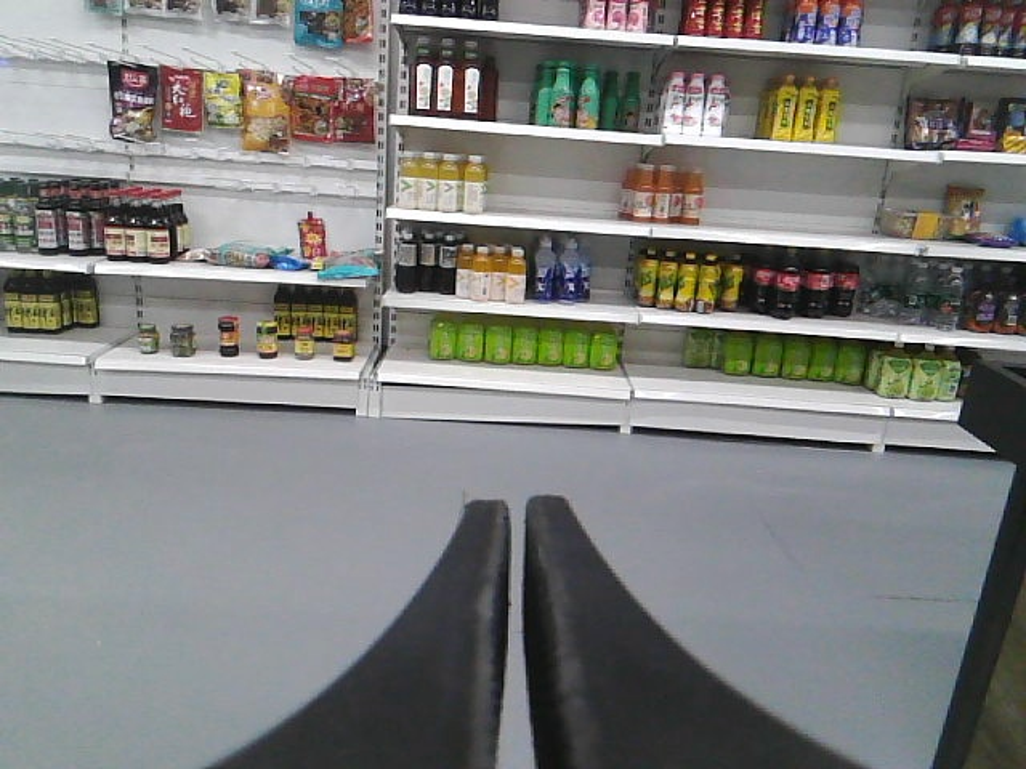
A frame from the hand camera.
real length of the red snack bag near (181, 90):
20.0 cm
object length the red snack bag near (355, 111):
20.7 cm
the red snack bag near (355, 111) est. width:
13.9 cm
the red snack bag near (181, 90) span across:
13.6 cm
